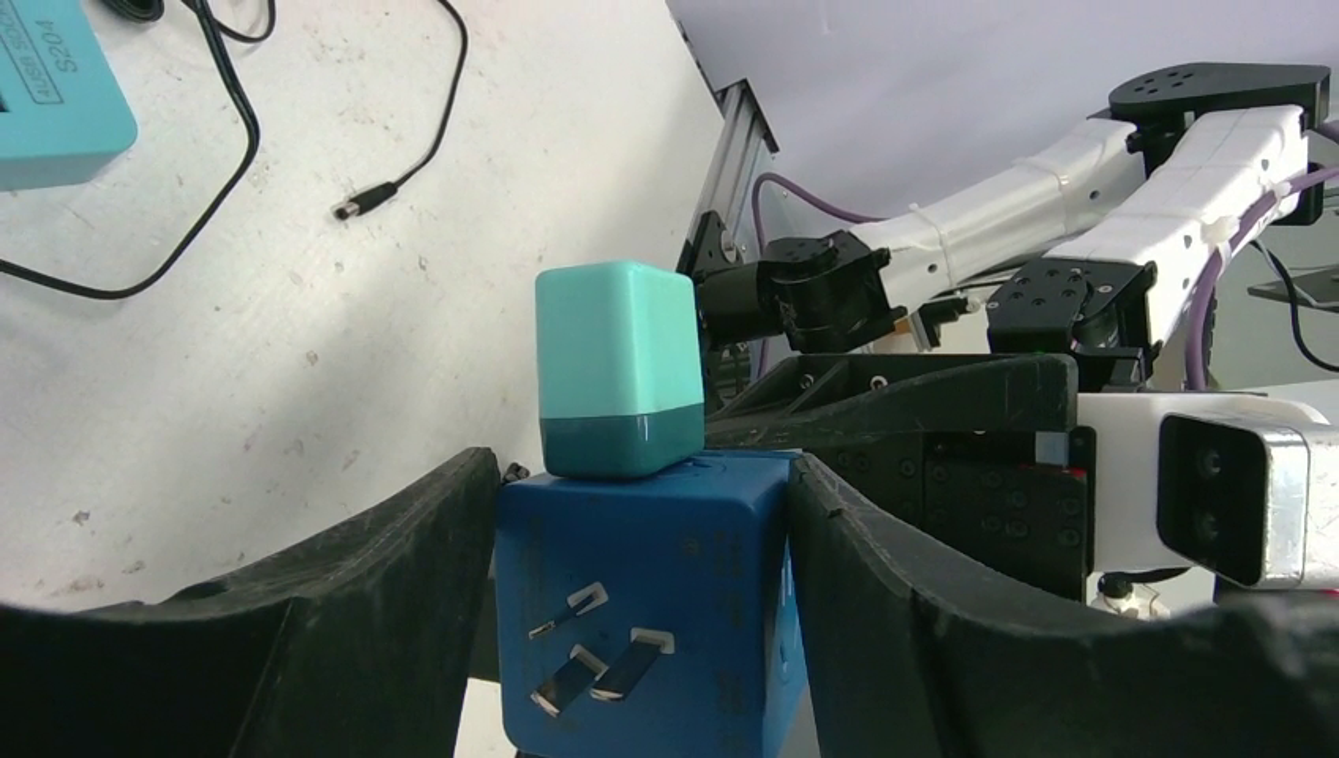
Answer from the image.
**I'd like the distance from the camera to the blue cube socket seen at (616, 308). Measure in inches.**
6 inches

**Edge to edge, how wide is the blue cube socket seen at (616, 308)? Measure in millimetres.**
38 millimetres

